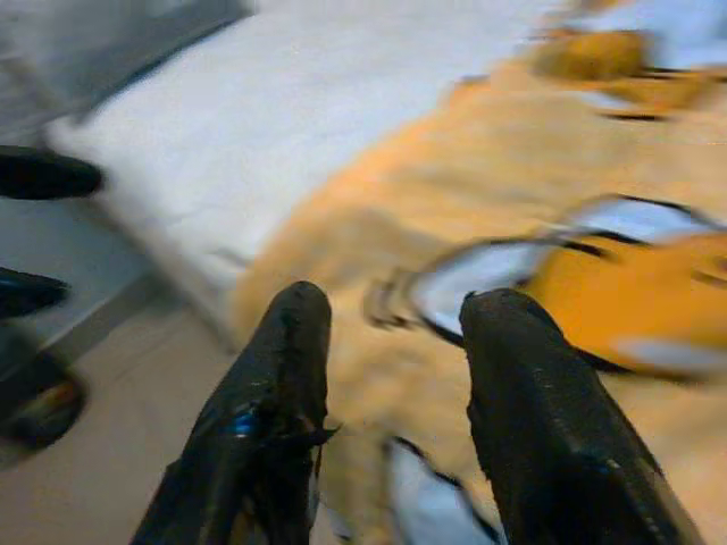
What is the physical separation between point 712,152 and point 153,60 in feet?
2.963

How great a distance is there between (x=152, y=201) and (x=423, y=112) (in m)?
0.344

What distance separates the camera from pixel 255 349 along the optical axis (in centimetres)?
7.3

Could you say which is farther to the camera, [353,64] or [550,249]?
[353,64]

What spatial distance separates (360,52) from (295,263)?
40.2 centimetres

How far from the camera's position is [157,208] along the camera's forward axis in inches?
21.71

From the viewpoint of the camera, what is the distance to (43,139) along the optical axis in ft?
2.994

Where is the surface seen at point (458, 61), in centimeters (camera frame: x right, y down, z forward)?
(10.5, -22.8, 50.1)

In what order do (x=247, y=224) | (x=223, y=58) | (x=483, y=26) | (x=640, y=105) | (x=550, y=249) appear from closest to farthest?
(x=550, y=249), (x=640, y=105), (x=247, y=224), (x=483, y=26), (x=223, y=58)

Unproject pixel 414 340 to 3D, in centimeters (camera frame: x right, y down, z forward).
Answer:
(2.8, 3.8, 25.3)

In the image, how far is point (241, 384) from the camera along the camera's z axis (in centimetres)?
6.6

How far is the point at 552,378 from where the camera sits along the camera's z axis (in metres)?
0.066

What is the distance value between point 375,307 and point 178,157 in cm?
41.3

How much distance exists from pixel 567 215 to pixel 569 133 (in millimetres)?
64

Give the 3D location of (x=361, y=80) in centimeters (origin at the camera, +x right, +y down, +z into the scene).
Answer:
(-0.1, -22.6, 54.4)

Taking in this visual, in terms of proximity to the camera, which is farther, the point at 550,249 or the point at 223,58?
the point at 223,58

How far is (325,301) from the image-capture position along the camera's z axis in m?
0.103

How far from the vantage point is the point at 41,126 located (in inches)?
35.75

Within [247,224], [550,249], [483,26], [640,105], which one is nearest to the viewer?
[550,249]

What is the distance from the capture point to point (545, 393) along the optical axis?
65 mm

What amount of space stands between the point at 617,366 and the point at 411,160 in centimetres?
16.2

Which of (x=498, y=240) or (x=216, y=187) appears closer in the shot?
(x=498, y=240)

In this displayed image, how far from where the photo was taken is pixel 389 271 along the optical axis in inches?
11.42
